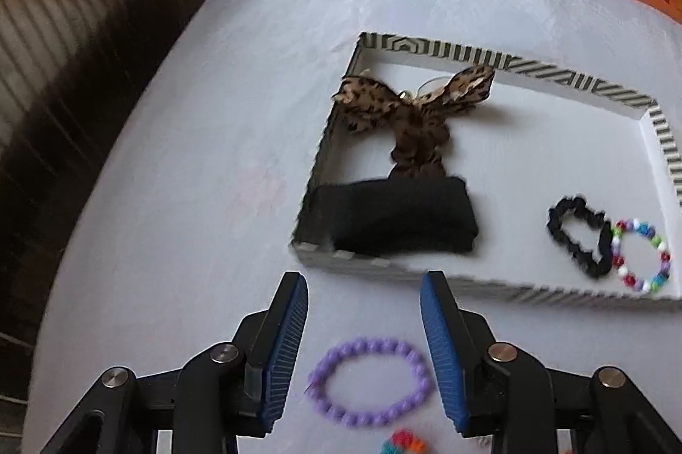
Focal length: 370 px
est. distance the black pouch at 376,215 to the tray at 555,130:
206mm
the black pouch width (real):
50mm
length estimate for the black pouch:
111mm
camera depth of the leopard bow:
275mm
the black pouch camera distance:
233mm
